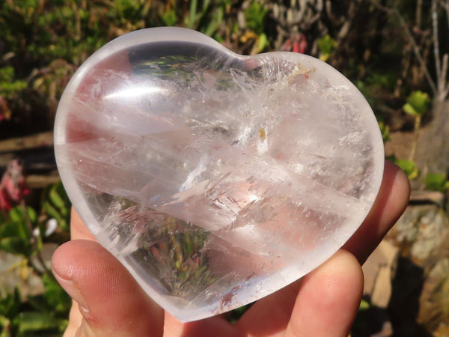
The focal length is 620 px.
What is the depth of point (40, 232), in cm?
46.5
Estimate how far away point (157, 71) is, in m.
0.321
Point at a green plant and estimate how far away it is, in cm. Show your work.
Pixel: (417, 111)
Opposite edges: (411, 160), (418, 90)
Apparent size = sqrt((418 - 411)**2 + (160 - 90)**2) = 70 px
Physical size ~ 6.8 cm
Depth = focal length * physical size / apparent size = 620 * 6.8 / 70 = 60.2 cm
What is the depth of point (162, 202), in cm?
31.6
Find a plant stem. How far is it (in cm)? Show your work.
Pixel: (414, 138)
Opposite edges: (411, 161), (418, 115)
Apparent size = sqrt((418 - 411)**2 + (161 - 115)**2) = 47 px
Physical size ~ 4.7 cm
Depth = focal length * physical size / apparent size = 620 * 4.7 / 47 = 62.0 cm
